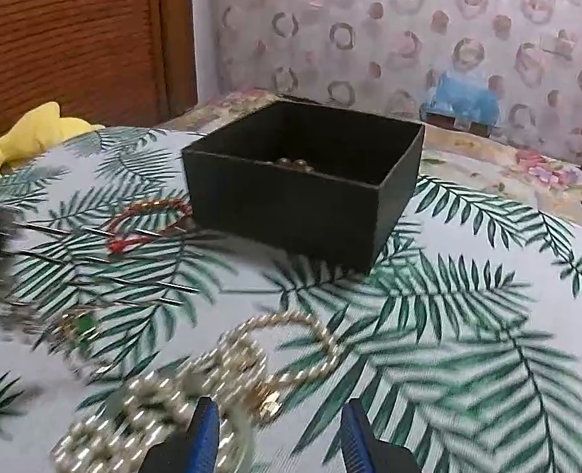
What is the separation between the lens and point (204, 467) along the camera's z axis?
88mm

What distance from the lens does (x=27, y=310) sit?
212mm

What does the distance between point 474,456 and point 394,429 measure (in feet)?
0.12

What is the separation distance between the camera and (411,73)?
1.92 metres

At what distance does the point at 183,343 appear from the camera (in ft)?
0.63

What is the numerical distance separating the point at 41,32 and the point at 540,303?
119.4 centimetres

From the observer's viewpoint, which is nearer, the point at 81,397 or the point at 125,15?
the point at 81,397

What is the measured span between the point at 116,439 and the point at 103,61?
49.68 inches

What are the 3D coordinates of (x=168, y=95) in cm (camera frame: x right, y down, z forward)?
(-44.4, -53.5, 142.5)

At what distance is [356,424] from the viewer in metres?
0.10

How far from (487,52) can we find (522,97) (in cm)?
27.4

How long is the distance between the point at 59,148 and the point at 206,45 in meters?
2.11

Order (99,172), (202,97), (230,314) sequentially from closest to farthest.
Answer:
(230,314) → (99,172) → (202,97)

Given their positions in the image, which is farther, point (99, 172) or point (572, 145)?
point (572, 145)

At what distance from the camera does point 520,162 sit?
1.19 meters

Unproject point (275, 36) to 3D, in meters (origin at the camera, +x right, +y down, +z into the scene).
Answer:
(-0.076, -1.112, 2.085)

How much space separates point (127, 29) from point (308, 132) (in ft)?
3.74

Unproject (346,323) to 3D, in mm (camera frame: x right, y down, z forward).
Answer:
(28, 44, 204)

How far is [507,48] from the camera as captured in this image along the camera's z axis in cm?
165.7

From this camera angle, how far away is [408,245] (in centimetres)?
26.3

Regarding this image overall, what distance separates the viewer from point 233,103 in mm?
1439

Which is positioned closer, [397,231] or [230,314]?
[230,314]

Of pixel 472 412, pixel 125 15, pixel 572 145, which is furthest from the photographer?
pixel 572 145
